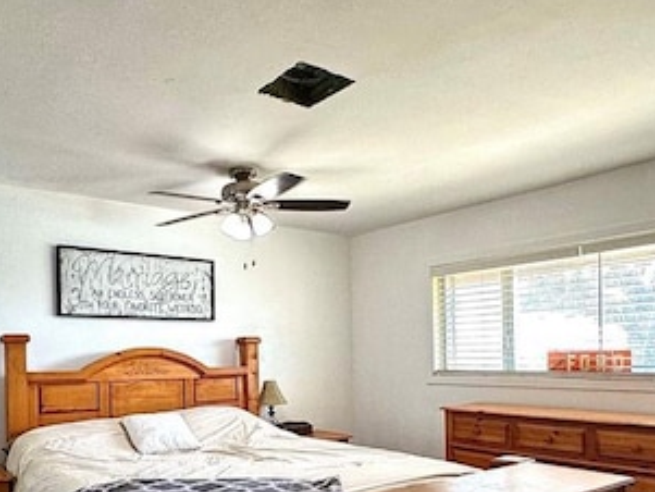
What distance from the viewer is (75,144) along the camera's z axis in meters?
3.05

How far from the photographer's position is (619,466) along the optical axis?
333 centimetres

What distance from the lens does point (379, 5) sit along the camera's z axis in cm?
210

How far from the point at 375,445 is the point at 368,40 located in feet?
12.7

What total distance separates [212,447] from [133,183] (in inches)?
72.1

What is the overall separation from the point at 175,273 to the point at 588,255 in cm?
295

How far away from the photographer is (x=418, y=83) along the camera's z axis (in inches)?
106

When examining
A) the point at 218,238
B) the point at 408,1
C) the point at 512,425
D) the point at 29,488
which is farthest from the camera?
the point at 218,238

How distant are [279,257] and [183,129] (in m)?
2.32

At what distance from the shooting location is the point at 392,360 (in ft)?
17.0

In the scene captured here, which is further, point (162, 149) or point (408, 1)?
point (162, 149)

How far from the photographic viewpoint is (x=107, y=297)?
3.92 metres

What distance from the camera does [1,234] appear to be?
140 inches

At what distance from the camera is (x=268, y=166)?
142 inches

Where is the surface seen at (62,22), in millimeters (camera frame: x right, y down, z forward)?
(-942, -757, 2037)

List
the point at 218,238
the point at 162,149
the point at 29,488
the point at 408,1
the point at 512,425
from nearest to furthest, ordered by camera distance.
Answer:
1. the point at 408,1
2. the point at 29,488
3. the point at 162,149
4. the point at 512,425
5. the point at 218,238

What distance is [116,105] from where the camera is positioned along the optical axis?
2647 millimetres

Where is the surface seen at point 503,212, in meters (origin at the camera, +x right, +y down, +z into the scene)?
(1.29, -0.19, 4.65)

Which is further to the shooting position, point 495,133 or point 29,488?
point 495,133

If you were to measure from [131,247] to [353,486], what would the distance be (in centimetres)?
261

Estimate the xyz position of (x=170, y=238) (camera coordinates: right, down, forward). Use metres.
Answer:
(-1.25, -0.04, 4.38)

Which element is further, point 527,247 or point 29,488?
point 527,247

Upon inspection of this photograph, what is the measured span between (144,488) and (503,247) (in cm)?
332
